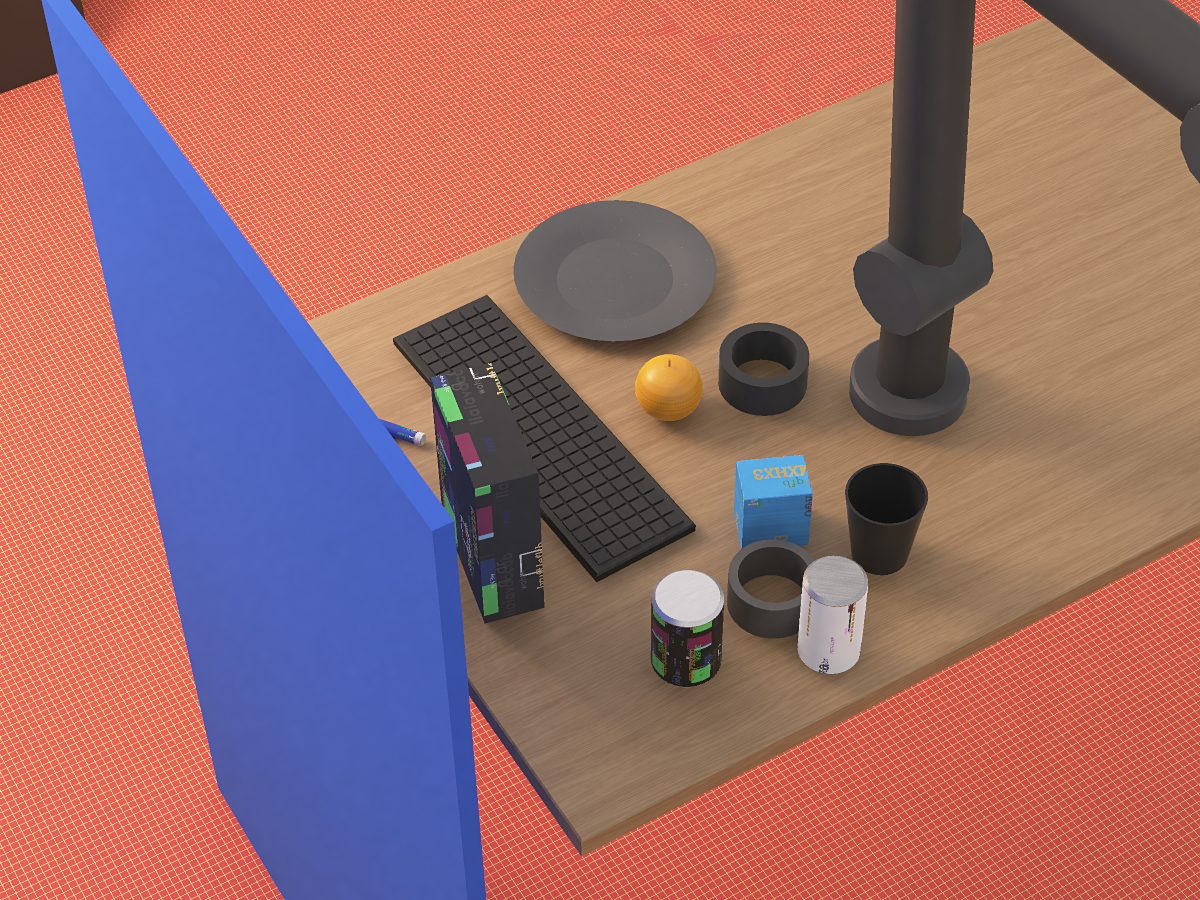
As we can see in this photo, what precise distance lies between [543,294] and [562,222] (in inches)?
4.83

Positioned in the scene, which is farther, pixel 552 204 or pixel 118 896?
pixel 552 204

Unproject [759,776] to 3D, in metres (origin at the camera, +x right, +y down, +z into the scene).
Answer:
(0.225, 0.461, 3.445)

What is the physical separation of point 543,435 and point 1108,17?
827 millimetres

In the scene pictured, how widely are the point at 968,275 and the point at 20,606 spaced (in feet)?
5.545

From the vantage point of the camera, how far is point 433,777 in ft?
7.434

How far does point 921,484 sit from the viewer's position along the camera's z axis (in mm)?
2586

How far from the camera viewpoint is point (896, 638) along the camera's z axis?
8.438 ft

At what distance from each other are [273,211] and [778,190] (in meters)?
1.442

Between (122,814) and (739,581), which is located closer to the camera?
(739,581)

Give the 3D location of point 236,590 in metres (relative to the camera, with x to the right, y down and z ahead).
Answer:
(-0.409, 0.158, 2.744)

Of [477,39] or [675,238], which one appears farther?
[477,39]

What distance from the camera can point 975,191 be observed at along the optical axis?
119.64 inches

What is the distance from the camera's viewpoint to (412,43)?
4.552 m

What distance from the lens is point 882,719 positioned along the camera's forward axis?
3509mm

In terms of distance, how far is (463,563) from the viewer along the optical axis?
8.635 feet

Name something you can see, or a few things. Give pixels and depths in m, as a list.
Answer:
- cup [884, 515]: 2.650 m

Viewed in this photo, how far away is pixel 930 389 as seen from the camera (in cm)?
275.1
